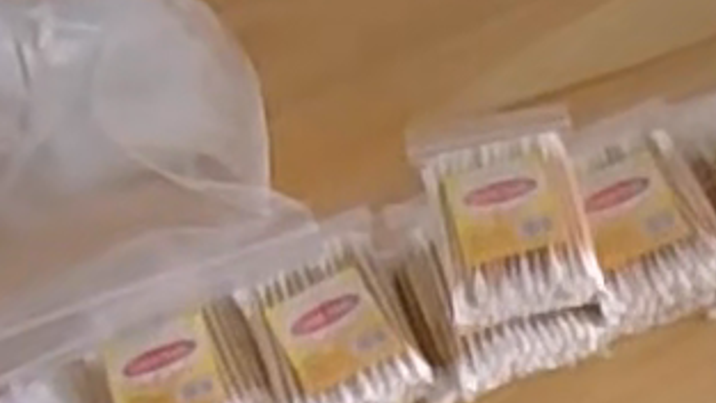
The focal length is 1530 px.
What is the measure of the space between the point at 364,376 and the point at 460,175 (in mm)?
89

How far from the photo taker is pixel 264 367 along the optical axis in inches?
23.43

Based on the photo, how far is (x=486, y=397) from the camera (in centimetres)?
60.7

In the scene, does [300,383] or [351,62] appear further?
[351,62]

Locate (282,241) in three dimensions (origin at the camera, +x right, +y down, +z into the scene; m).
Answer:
(-0.027, 0.014, 0.562)

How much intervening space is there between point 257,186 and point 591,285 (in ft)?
0.425

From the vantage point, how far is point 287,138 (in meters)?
0.698

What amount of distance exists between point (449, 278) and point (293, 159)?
0.131 m

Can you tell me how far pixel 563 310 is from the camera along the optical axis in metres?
0.580

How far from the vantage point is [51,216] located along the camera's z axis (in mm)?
645

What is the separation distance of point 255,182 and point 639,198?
15.0 cm

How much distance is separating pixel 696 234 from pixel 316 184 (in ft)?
0.589

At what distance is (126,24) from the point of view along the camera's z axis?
0.668 metres

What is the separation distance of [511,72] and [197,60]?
0.147 metres

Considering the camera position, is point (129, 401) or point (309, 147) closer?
point (129, 401)

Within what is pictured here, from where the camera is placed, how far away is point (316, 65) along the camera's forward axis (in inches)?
28.25

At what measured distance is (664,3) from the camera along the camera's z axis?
72.0cm

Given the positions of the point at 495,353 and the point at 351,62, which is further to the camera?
the point at 351,62

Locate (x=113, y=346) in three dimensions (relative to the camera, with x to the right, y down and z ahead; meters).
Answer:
(-0.094, 0.056, 0.608)

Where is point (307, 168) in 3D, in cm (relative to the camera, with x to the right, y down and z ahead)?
(-2.2, -1.5, 68.8)

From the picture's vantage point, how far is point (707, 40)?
683 millimetres
